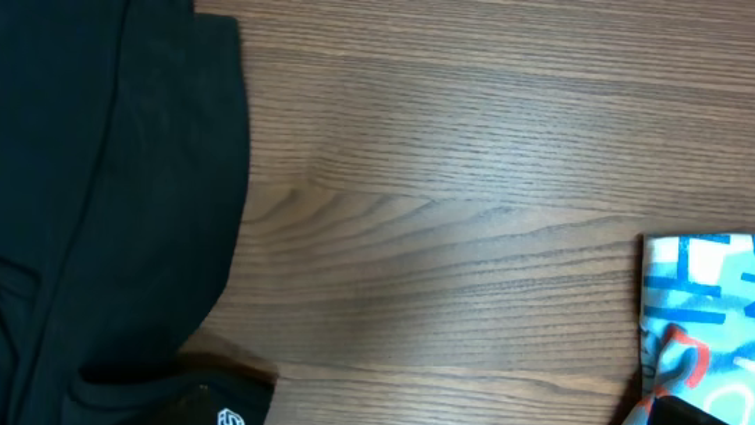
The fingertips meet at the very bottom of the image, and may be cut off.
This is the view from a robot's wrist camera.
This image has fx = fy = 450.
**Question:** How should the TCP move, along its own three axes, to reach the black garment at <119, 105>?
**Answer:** To get to the black garment at <119, 105>: 7.8in to the left, 1.2in up and 8.7in forward.

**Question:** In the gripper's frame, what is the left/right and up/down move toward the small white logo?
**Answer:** Jog 5.5in to the left and 6.6in down.

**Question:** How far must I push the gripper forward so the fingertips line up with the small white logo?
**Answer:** Roughly 6.1in ahead of the tips.

